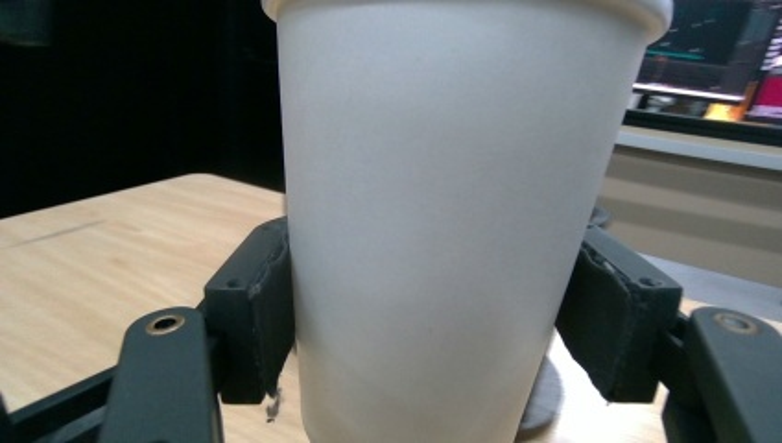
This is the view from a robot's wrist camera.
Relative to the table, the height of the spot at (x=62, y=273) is 0cm.
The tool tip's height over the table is 14cm.
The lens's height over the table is 19cm.
